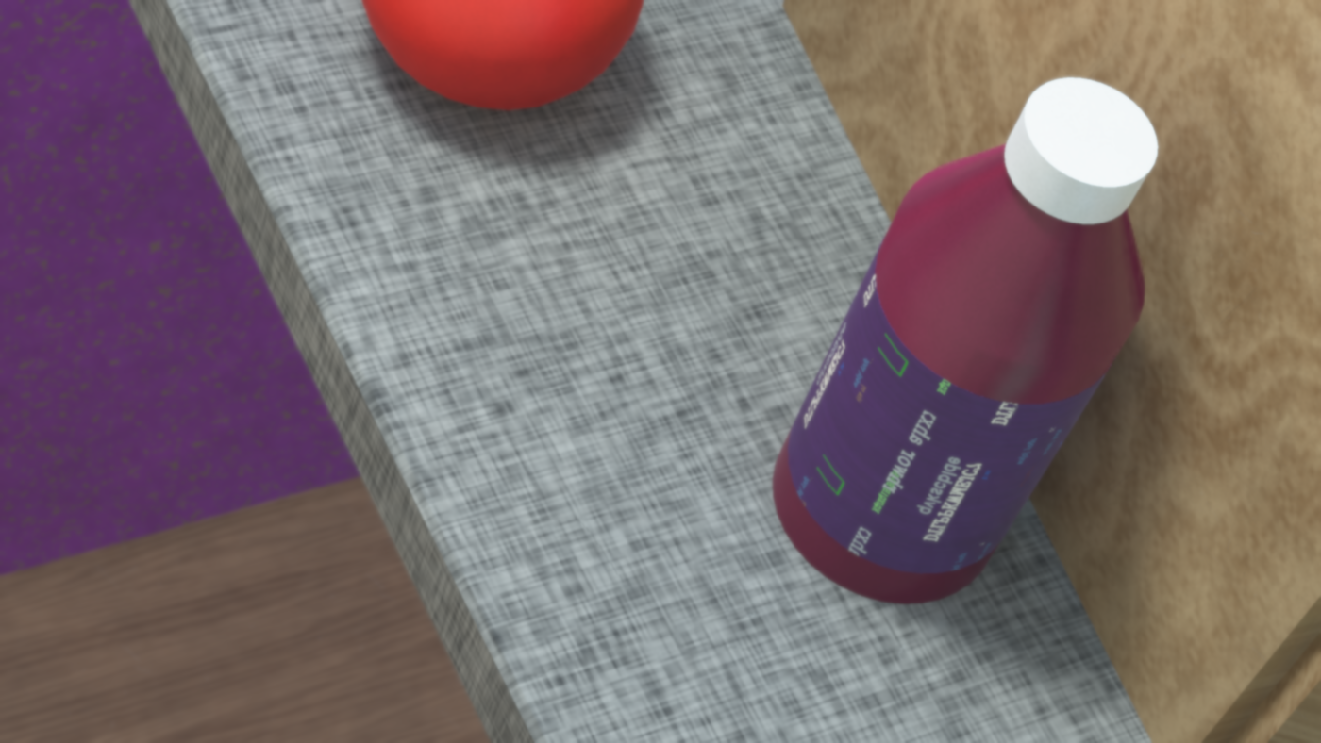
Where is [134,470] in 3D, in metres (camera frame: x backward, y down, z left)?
(-1.691, 0.058, 0.308)

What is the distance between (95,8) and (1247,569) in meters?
0.810

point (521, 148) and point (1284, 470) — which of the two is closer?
point (1284, 470)

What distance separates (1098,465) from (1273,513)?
7.2 centimetres

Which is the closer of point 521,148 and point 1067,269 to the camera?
point 1067,269

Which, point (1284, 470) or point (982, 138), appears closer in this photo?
point (1284, 470)

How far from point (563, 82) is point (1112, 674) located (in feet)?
0.679

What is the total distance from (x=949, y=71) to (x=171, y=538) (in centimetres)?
109.5

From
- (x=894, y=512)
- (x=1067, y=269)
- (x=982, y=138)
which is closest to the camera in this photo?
(x=1067, y=269)

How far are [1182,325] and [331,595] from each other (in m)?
1.152

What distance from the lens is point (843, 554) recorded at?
2.325 ft

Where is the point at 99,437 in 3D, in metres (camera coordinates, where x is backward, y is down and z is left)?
(-1.644, 0.038, 0.319)

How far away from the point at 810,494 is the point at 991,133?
0.107m

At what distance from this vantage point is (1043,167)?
2.012ft

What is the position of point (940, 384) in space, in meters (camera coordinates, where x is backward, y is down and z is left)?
(-0.650, 0.003, -0.063)

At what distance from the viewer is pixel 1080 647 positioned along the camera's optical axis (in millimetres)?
725

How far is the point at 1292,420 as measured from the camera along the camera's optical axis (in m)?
0.637

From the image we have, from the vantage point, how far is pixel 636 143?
2.581 feet

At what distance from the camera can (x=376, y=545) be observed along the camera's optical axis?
179.5 cm

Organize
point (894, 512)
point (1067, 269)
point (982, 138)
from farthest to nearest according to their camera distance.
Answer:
point (982, 138)
point (894, 512)
point (1067, 269)

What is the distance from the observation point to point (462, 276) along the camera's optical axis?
746 mm

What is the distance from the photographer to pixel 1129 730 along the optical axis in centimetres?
71.3

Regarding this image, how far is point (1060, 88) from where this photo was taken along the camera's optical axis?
62.5 cm
